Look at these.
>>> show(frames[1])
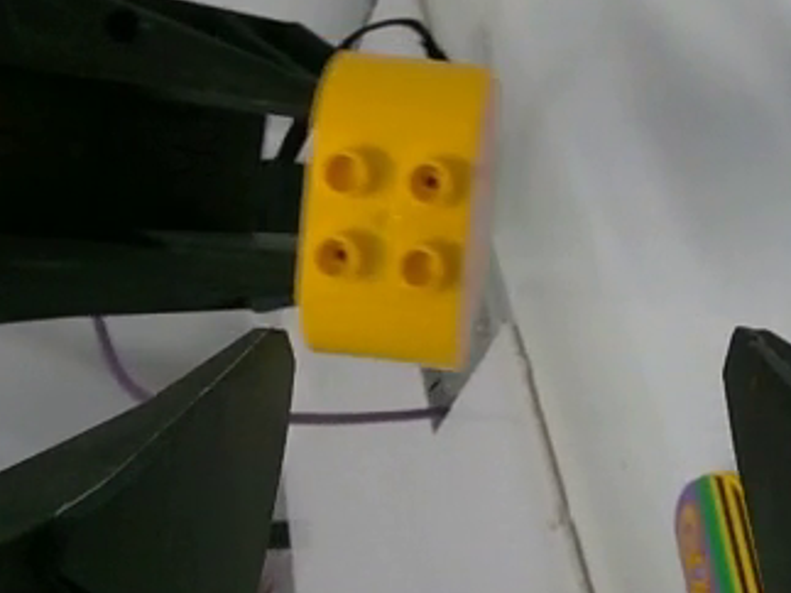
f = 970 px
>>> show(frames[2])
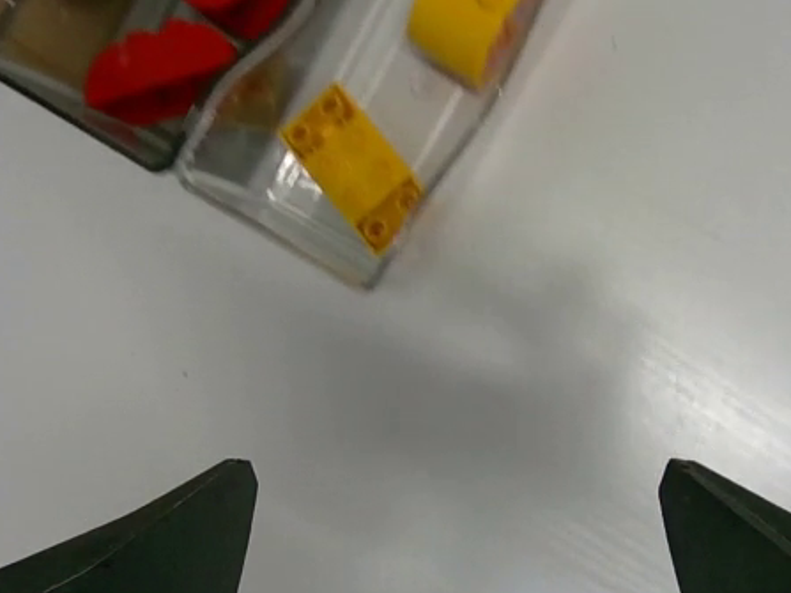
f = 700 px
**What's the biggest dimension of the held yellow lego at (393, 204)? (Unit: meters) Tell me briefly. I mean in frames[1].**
Approximately 0.056 m.

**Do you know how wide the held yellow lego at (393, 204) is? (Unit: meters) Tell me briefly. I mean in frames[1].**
About 0.035 m, judging by the image.

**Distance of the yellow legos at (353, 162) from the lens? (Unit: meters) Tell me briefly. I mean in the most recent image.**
Its depth is about 0.267 m.

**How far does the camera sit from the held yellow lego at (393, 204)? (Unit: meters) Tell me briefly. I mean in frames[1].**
Somewhere near 0.175 m.

